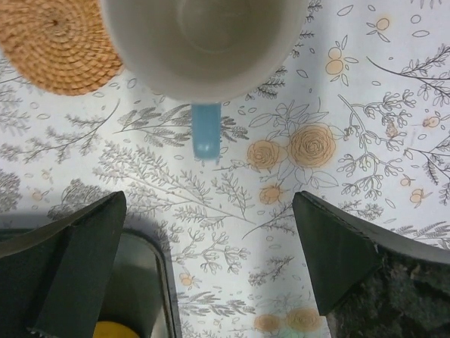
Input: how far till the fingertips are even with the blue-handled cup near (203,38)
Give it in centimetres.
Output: 12.4 cm
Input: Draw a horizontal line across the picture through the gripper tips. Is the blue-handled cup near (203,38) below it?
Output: no
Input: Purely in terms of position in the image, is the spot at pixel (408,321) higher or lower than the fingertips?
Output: lower
